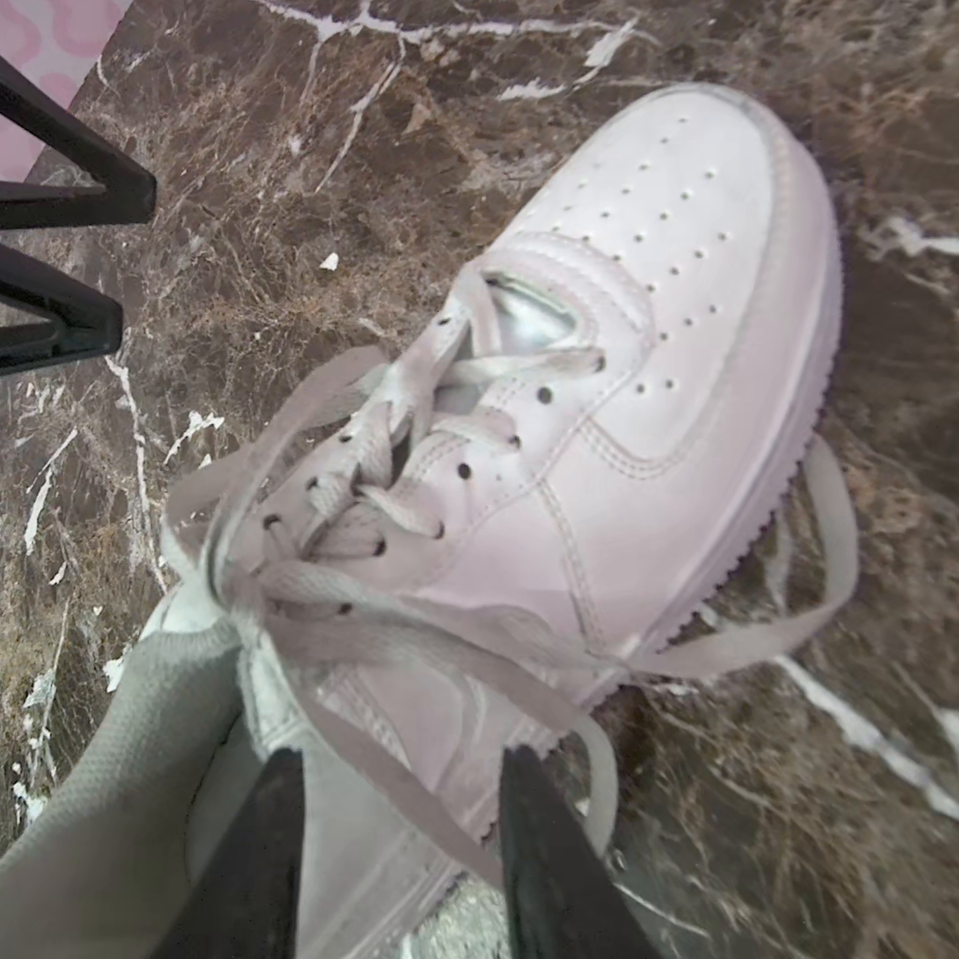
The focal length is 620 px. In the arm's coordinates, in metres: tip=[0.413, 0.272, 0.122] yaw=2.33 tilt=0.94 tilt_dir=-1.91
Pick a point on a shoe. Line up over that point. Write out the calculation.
Shoe: pixel (435, 586)
Where the gripper would land: (539, 737)
Gap right in the image ≈ -0.009 m
Gap up in the image ≈ 0.030 m
Image right, in the arm's axes = (cos(yaw), sin(yaw)) = (cos(2.33), sin(2.33)) = (-0.688, 0.725)
Image up, in the arm's axes = (-sin(yaw), cos(yaw)) = (-0.725, -0.688)
Move = gap right × image right + gap up × image up = -0.009 × (-0.688, 0.725) + 0.030 × (-0.725, -0.688) = (-0.016, -0.027) m
Goal = tip + move = (0.413, 0.272) + (-0.016, -0.027) = (0.397, 0.245) m
Distance to move = √((-0.016)² + (-0.027)²) = 0.031 m
Lined up before the move (within 0.02 m)? 0.031 ≥ 0.02, so no
